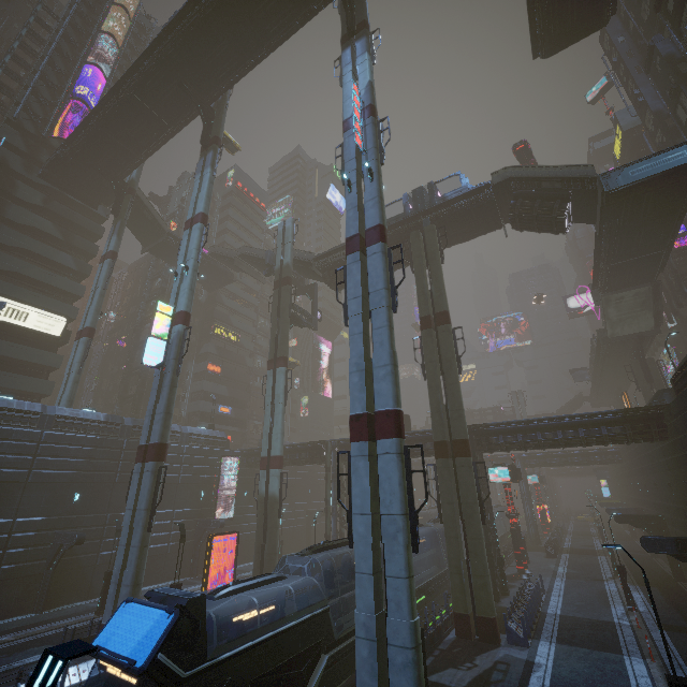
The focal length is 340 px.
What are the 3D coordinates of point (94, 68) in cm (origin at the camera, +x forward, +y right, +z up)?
(4909, -3552, 3935)

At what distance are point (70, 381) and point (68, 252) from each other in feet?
67.3

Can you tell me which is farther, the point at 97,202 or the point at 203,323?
the point at 203,323

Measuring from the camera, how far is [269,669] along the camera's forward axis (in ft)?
34.7

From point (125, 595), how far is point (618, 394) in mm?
73681

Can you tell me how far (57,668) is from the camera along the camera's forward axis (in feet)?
14.3

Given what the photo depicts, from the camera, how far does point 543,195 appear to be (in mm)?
26031

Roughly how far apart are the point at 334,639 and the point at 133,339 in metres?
49.7

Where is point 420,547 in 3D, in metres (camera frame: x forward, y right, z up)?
(22.83, 5.10, -13.59)

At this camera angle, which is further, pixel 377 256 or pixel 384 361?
pixel 377 256

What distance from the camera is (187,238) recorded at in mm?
27406

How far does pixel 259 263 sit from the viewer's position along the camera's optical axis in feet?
144

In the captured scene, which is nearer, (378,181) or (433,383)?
(378,181)

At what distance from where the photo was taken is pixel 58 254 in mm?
39938

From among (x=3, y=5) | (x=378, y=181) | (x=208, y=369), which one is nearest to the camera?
(x=378, y=181)

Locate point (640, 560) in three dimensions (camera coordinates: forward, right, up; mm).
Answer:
(36531, 31565, -23117)

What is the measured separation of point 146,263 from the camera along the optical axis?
6100cm

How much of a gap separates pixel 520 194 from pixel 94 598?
4582 cm

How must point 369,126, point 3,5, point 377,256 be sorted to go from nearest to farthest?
point 377,256 → point 369,126 → point 3,5

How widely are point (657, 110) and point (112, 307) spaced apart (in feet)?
269

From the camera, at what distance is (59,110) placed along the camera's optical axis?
43.9 metres

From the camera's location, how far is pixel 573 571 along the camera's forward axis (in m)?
32.4

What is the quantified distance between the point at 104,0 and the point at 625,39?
73.5 meters
